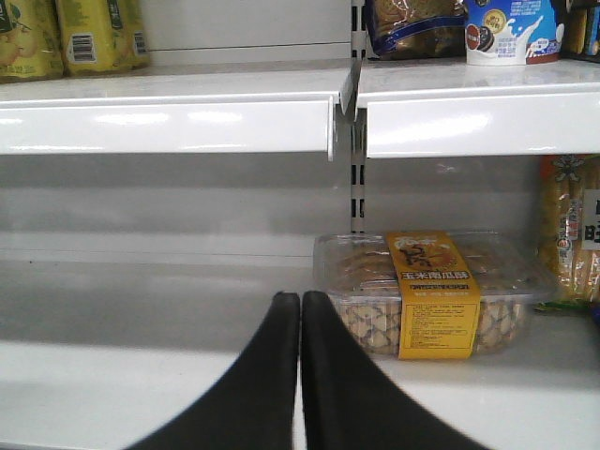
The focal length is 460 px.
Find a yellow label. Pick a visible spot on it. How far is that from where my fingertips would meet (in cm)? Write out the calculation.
Where the fingertips would meet: at (300, 326), depth: about 12.0 cm
Yellow label: at (441, 292), depth: about 43.9 cm
Ahead = object depth - fingertip depth = 43.9 - 12.0 = 31.9 cm
Right of the fingertips: about 13.2 cm
Down from the fingertips: about 4.8 cm
Total distance = sqrt(ahead^2 + right^2 + down^2) = sqrt(31.9^2 + 13.2^2 + 4.8^2) = 34.9 cm
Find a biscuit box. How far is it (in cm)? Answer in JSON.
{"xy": [352, 267], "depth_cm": 50.6}
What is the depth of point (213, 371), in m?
0.488
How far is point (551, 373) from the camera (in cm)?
45.8
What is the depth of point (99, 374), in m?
0.494
